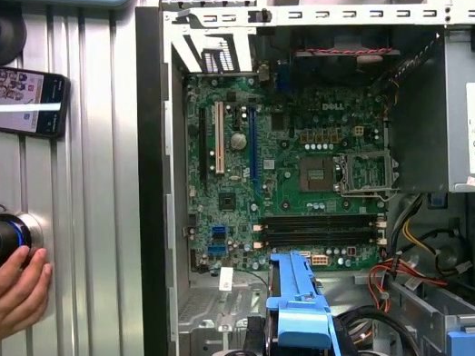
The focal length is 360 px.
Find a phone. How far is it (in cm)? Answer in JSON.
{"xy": [25, 99], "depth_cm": 44.4}
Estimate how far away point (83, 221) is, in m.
0.458
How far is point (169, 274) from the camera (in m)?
0.293
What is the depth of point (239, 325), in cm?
30.6
